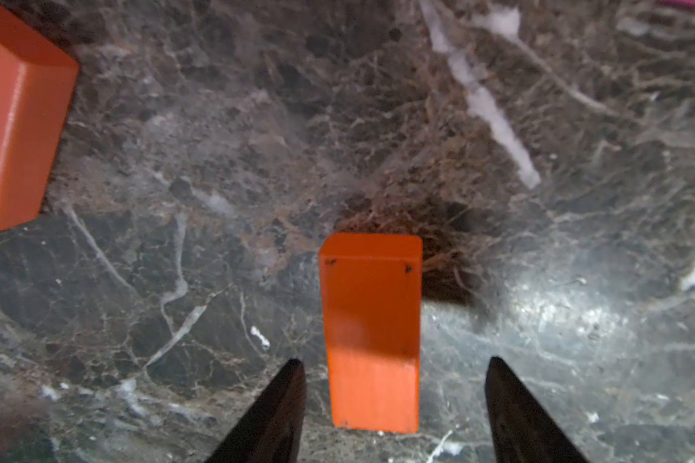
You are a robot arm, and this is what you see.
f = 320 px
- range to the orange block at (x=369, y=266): 8.8 centimeters.
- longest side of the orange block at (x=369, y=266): 6.1 centimeters.
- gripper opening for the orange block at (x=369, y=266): 2.8 centimeters.
